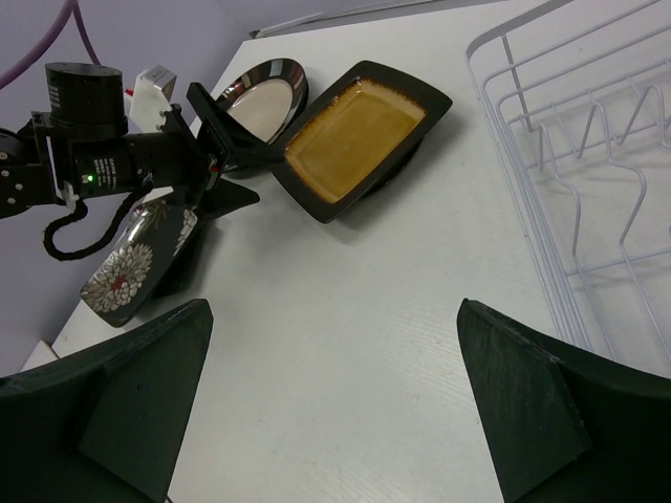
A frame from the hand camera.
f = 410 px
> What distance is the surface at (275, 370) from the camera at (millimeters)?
440 mm.
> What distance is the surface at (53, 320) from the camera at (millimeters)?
745 mm.
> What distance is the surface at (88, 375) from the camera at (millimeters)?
79 mm.
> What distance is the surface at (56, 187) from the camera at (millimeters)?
350 mm.
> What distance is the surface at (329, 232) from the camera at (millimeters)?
488 mm.
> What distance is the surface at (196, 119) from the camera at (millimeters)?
807 mm.
